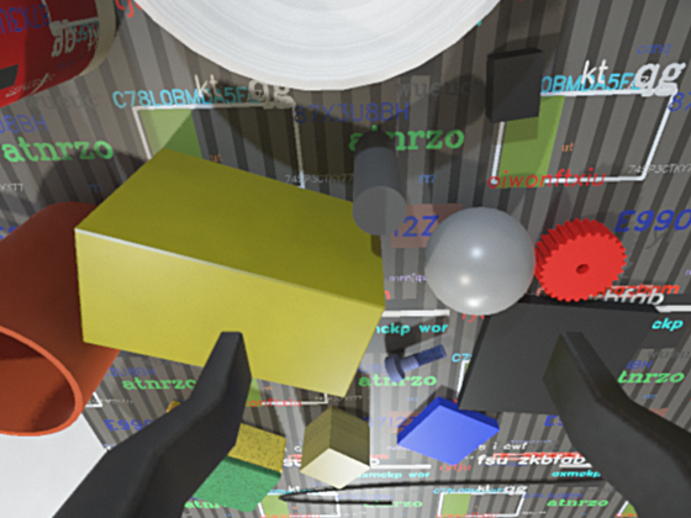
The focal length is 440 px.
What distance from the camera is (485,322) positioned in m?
0.284

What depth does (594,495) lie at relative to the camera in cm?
40.5

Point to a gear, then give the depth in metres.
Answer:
[578, 259], 0.242 metres

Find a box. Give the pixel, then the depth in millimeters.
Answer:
[231, 271], 166 millimeters

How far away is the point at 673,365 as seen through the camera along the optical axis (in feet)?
1.010

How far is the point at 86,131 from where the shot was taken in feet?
0.750

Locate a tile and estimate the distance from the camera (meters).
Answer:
(531, 342), 0.286 meters

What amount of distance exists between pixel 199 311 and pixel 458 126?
0.152 m

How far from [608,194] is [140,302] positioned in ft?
0.789

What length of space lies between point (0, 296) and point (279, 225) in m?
0.118

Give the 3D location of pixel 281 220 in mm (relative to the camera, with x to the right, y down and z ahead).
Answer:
(-30, -18, 206)

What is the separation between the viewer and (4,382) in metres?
0.228

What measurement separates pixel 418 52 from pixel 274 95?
0.085 meters

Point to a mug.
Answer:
[20,306]

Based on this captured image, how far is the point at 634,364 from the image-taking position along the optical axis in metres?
0.308

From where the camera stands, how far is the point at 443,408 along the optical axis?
0.327 meters

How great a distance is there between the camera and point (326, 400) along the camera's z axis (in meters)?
0.339

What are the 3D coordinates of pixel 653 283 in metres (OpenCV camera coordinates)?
(0.193, 0.015, 0.269)

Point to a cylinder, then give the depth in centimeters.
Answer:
(378, 185), 16.7 centimeters

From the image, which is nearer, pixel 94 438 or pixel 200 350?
pixel 200 350

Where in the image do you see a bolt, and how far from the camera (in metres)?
(411,361), 0.295 metres
